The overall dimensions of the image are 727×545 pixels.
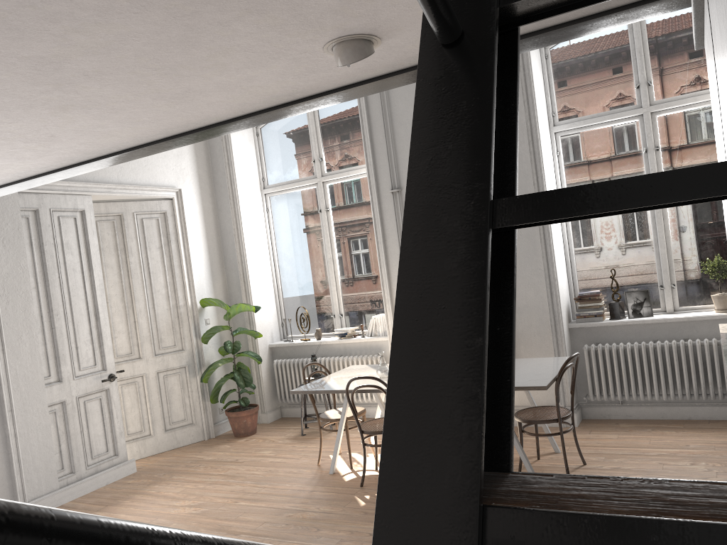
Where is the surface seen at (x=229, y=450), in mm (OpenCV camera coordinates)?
(-1428, 1839, 6717)

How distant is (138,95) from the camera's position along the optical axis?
216 centimetres

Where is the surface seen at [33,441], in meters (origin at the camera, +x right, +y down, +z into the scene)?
(-2.87, 1.42, 5.48)

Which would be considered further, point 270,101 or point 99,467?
point 99,467

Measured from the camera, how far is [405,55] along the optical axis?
82.6 inches

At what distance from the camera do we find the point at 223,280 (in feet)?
25.6

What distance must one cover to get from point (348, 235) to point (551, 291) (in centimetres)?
260

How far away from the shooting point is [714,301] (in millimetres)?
5616

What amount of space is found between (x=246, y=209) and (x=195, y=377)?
2122 millimetres

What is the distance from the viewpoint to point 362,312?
7563mm

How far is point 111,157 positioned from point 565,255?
4.67 m

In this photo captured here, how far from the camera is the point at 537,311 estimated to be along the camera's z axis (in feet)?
19.9

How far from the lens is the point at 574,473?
15.7ft

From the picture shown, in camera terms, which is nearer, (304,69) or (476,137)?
(476,137)

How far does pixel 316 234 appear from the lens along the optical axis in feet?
25.5

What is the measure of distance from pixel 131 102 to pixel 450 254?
202 cm

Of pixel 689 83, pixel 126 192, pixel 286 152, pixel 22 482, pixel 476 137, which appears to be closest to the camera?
pixel 476 137

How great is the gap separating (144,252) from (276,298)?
179 centimetres

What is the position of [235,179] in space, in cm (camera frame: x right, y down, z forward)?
(-156, -119, 767)

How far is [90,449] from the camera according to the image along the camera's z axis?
6001 millimetres

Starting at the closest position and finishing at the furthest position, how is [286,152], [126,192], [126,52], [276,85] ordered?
[126,52] → [276,85] → [126,192] → [286,152]

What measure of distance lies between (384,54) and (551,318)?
4420 millimetres

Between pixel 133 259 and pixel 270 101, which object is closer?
pixel 270 101
